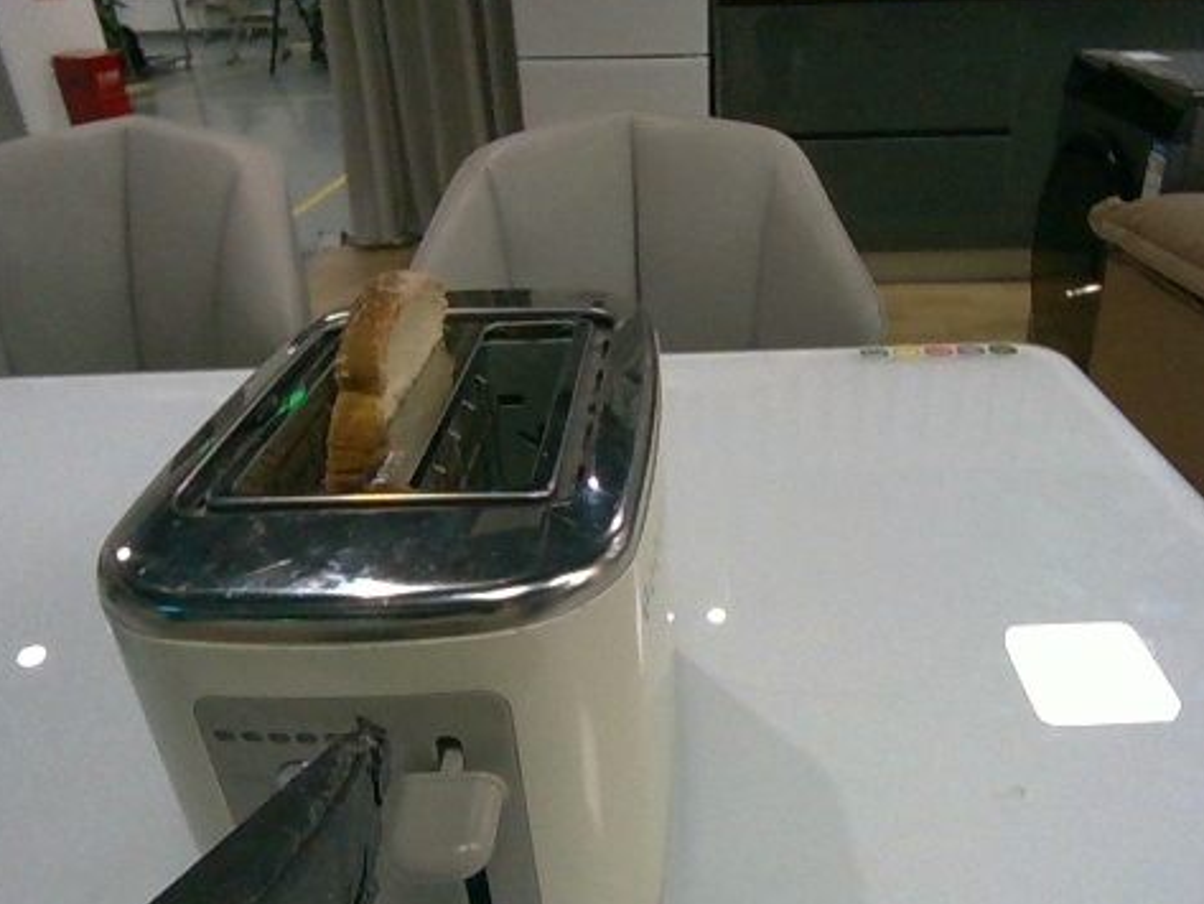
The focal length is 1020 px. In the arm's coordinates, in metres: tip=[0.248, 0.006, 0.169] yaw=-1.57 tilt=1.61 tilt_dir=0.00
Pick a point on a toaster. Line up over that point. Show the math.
Toaster: pixel (408, 650)
Spot straight below the gripper: below the picture
Offset right in the picture ≈ -0.076 m
Offset up in the picture ≈ 0.126 m
Picture right, in the arm's axes = (cos(yaw), sin(yaw)) = (cos(-1.57), sin(-1.57)) = (0.001, -1.000)
Picture up, in the arm's axes = (-sin(yaw), cos(yaw)) = (1.000, 0.001)
Move = offset right × picture right + offset up × picture up = -0.076 × (0.001, -1.000) + 0.126 × (1.000, 0.001) = (0.126, 0.076) m
Goal = tip + move = (0.248, 0.006) + (0.126, 0.076) = (0.374, 0.082) m
Distance to move = √(0.126² + 0.076²) = 0.147 m
Already lined up (within 0.02 m)? 0.147 ≥ 0.02, so no
